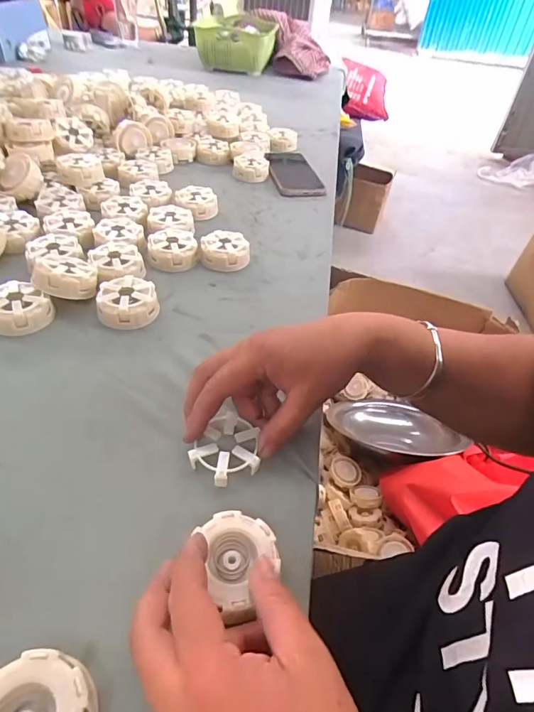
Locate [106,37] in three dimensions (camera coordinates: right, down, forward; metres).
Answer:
(-0.428, -0.851, 1.150)

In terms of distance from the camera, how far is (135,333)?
0.44 metres

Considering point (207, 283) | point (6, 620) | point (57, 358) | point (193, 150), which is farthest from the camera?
point (193, 150)

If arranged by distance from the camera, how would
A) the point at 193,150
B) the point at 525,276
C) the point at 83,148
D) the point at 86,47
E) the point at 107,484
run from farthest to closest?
the point at 525,276
the point at 86,47
the point at 193,150
the point at 83,148
the point at 107,484

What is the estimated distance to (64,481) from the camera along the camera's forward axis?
31.8 centimetres

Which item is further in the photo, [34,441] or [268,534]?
[34,441]

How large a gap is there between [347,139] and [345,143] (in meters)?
0.03

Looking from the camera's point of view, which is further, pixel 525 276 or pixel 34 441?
pixel 525 276

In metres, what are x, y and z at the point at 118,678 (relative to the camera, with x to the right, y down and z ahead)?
(-0.083, 0.179, 0.239)

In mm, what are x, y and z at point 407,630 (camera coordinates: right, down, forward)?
(97, 188, 295)

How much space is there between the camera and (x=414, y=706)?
0.848 ft

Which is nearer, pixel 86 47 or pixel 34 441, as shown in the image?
pixel 34 441

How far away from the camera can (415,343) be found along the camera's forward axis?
0.34 meters

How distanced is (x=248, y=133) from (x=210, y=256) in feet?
1.35

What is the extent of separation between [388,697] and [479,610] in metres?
0.09

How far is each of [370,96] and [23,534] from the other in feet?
5.32

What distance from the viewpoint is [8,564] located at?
273 mm

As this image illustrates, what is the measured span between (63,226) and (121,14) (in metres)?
1.13

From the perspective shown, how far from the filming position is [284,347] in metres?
0.32

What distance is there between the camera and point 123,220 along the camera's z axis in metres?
0.54

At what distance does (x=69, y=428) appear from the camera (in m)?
0.35

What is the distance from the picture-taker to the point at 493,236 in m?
1.92

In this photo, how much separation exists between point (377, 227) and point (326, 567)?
161.5 cm
